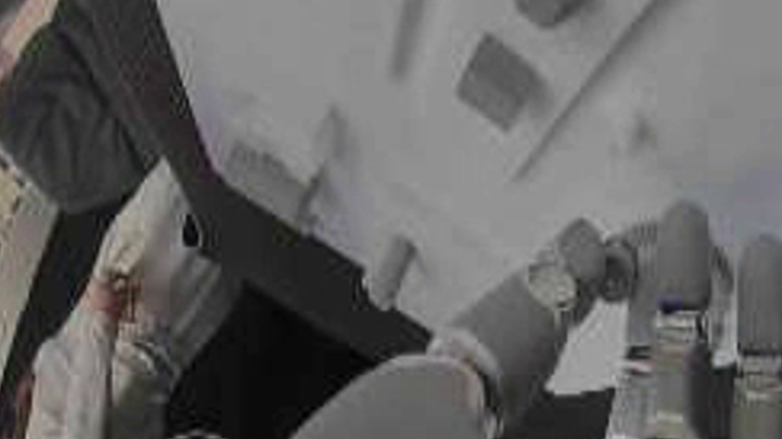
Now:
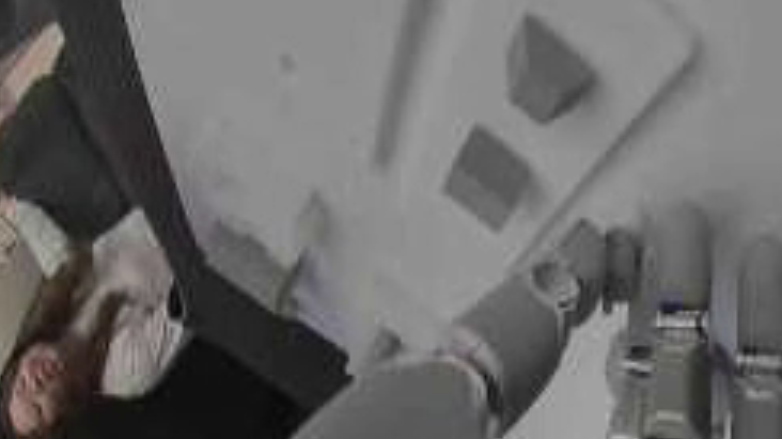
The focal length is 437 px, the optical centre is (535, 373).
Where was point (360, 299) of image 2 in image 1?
[377, 210]
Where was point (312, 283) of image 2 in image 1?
[330, 197]
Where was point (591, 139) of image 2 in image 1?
[592, 43]
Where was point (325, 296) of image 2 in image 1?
[342, 209]
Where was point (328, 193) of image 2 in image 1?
[345, 106]
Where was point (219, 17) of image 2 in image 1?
out of view
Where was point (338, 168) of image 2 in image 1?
[355, 81]
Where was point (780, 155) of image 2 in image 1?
[768, 62]
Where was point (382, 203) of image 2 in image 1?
[398, 113]
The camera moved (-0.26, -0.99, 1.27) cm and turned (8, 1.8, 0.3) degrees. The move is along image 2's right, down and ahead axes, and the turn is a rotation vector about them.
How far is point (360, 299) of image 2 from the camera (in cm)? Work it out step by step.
Same point in image 1: (377, 210)
Lens distortion: too large to triangulate
Depth by eye ≈ 25.6 cm
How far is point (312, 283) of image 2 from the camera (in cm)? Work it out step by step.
Same point in image 1: (330, 197)
Lens distortion: too large to triangulate
Depth by eye ≈ 26.5 cm
